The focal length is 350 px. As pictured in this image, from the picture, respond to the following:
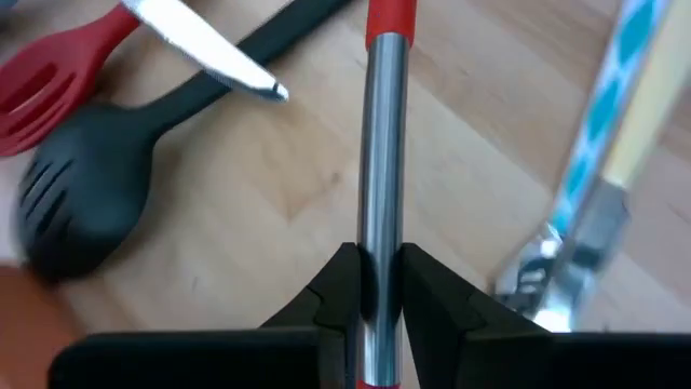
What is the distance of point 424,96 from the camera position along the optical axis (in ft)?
0.536

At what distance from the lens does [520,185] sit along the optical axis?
15.2 centimetres

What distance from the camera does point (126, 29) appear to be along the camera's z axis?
180mm

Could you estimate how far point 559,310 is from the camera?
0.141 meters

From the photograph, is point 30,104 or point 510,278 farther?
point 30,104

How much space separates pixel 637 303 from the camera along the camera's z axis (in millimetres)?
139

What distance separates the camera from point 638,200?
144 mm

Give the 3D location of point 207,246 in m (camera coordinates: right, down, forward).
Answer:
(-0.069, 0.024, 0.171)

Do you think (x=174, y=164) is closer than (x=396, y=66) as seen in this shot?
No

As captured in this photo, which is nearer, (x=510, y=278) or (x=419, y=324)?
(x=419, y=324)

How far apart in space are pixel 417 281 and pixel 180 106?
0.141 meters

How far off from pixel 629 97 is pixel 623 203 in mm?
43

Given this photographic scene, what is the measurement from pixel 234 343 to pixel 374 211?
0.217 feet

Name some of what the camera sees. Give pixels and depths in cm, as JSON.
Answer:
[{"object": "metal shaft", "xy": [380, 162], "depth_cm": 9.9}, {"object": "red handle", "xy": [389, 22], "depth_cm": 10.4}]

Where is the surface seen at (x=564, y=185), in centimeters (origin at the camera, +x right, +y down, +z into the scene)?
(9.1, -0.5, 14.6)

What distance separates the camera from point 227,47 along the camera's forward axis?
0.166 metres

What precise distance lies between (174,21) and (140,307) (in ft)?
0.466

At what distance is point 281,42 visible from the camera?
17.1cm
